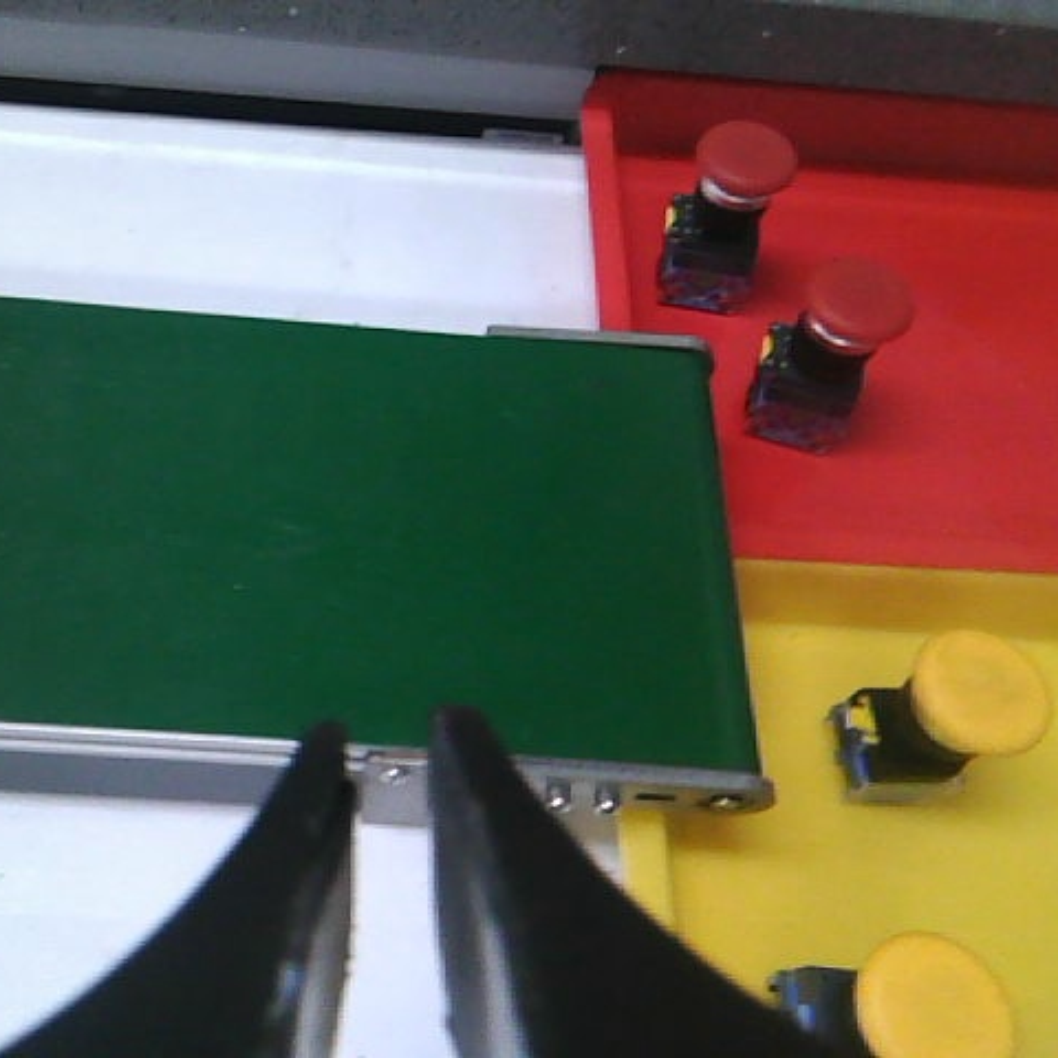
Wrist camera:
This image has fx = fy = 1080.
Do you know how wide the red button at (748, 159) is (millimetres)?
36

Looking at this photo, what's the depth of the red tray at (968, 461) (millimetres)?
437

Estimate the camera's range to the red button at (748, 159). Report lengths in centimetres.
40.9

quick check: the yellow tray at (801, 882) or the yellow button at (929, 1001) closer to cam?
yellow button

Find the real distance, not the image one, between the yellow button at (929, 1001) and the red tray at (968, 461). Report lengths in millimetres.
244

